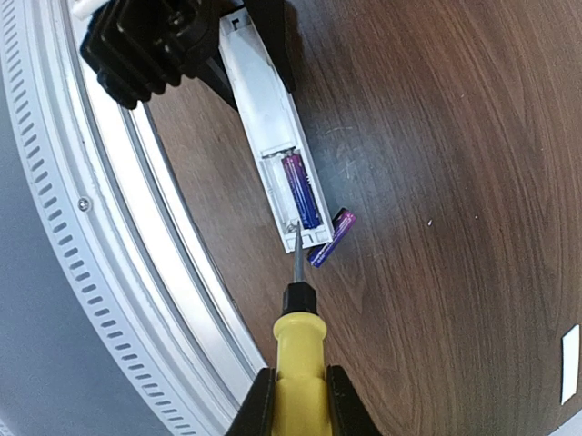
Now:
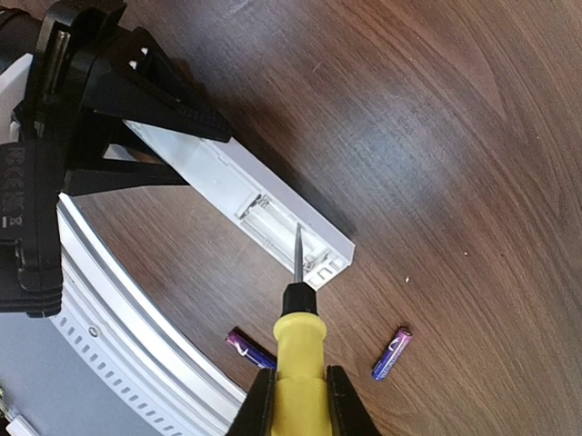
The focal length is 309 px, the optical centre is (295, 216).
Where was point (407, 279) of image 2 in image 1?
[430, 223]
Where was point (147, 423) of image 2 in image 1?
[98, 338]
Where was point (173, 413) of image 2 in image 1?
[138, 327]
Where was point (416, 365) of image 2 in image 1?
[412, 314]
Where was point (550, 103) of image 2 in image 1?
[555, 130]
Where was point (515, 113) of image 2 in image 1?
[531, 125]
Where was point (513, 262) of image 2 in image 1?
[506, 240]
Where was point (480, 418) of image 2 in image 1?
[444, 394]
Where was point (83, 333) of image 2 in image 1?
[66, 206]
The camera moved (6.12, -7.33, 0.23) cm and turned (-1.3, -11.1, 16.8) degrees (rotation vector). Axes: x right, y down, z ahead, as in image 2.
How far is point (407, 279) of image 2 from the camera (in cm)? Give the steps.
Match in image 1: (430, 223)
Lens distortion: too large to triangulate
Depth: about 18.5 cm
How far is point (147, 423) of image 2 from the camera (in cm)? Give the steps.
Match in image 1: (98, 338)
Lens distortion: too large to triangulate
Depth: about 23.9 cm
